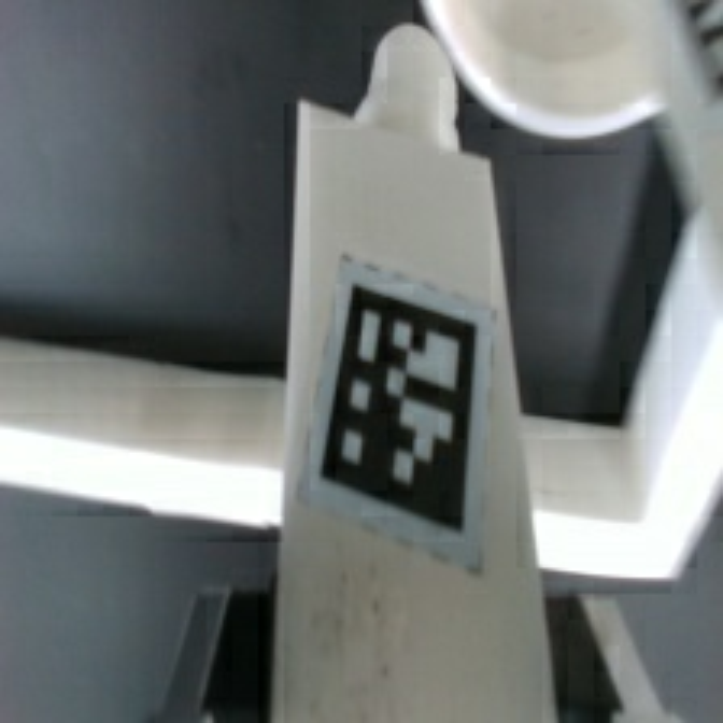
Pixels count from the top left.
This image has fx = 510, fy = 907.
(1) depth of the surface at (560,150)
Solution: The surface at (560,150) sits about 7.0 inches away.
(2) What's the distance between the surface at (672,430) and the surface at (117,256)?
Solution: I get 8.5 inches.
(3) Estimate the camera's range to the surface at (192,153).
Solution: Looks like 7.4 inches.
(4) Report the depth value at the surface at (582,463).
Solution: Roughly 8.4 inches from the viewpoint.
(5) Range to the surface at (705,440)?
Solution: That's 7.2 inches.
